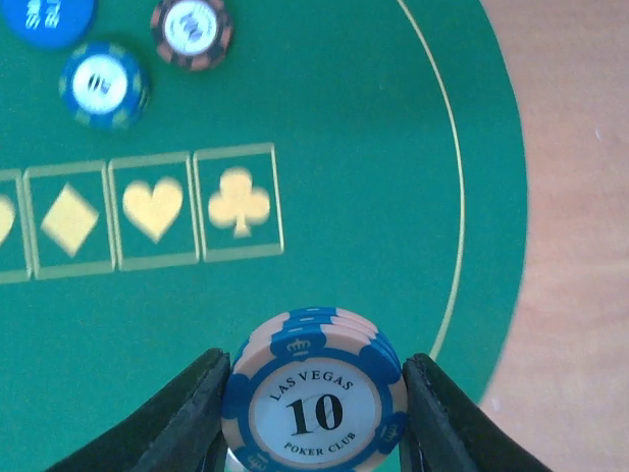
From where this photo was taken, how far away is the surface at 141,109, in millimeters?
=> ~204 mm
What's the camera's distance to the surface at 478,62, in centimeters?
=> ~21 cm
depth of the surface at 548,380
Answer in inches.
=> ~9 in
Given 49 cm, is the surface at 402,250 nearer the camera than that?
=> Yes
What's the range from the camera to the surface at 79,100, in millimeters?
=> ~193 mm
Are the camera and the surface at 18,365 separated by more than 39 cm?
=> No
